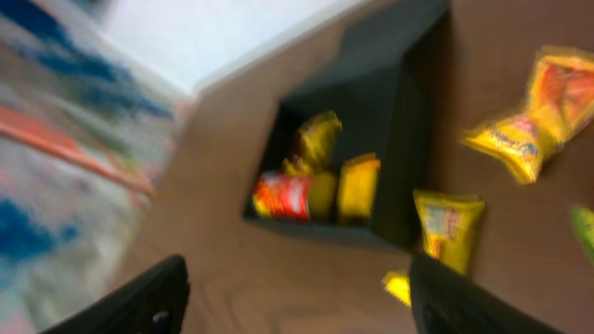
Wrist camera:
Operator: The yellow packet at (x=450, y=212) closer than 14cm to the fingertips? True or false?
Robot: False.
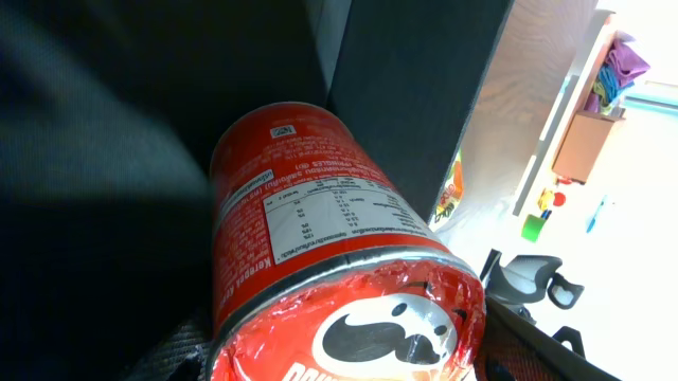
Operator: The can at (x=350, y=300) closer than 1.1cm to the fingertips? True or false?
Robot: False.
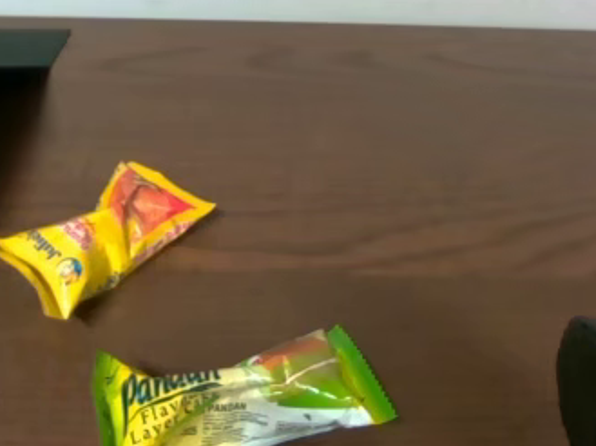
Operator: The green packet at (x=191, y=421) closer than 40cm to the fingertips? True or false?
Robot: True.
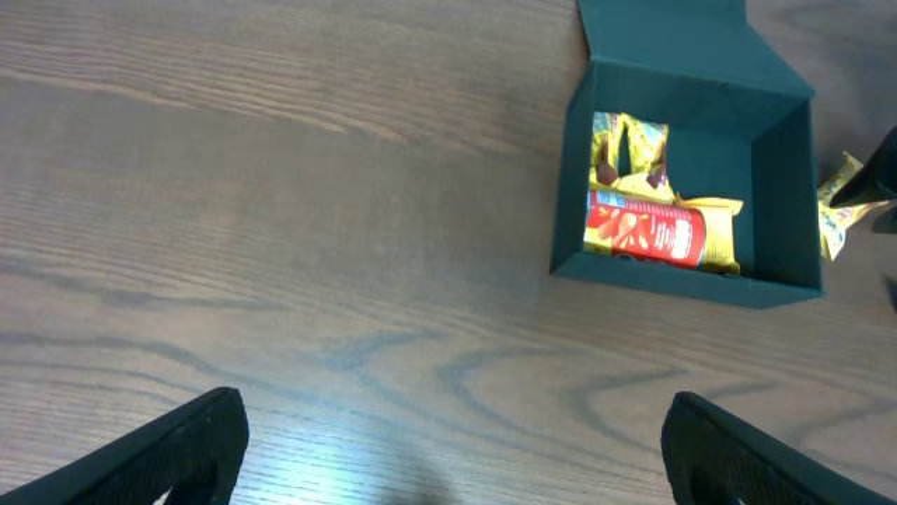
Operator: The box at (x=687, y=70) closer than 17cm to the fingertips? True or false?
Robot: False.
